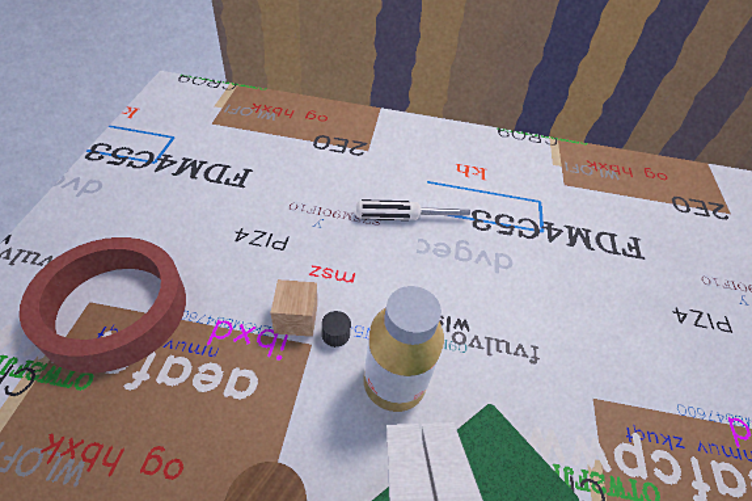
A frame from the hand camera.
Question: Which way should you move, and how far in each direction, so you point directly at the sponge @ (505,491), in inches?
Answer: 2.3 in right, then 3.4 in down

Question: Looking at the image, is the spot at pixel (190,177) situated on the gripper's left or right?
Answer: Left

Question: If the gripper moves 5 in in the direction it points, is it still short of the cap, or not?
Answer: Yes

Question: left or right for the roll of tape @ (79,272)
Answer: Left

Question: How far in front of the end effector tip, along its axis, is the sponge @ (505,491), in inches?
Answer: About 4.7 in

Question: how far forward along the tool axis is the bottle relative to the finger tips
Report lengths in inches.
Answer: About 4.9 in

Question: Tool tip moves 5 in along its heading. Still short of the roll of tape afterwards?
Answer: Yes

